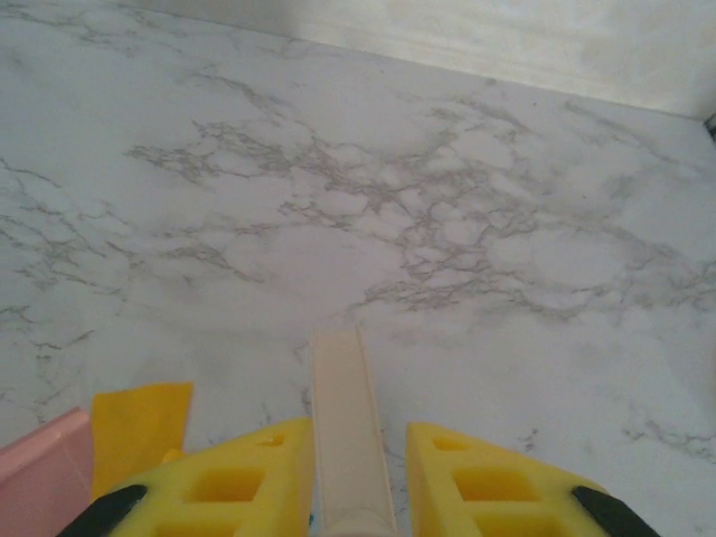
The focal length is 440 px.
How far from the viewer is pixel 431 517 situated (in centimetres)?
6.5

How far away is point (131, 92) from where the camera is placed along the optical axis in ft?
1.126

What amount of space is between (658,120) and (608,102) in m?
0.059

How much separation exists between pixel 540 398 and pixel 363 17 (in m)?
0.351

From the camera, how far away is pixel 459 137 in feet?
1.286

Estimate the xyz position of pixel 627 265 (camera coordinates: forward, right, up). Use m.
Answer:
(0.358, 0.221, 0.005)

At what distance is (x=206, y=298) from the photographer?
0.899 feet

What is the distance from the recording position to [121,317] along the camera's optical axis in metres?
0.258

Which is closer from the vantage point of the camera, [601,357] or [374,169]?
[601,357]

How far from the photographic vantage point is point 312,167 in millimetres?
342

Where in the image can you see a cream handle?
(347, 413)

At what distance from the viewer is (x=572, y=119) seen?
0.439 metres

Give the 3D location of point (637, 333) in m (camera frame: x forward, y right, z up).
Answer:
(0.326, 0.209, -0.046)

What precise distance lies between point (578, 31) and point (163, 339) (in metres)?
0.434

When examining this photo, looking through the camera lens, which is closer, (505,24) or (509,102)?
(505,24)

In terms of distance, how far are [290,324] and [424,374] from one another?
3.55 inches

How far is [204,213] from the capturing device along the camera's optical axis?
303 mm

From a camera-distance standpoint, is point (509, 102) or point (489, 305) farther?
point (509, 102)
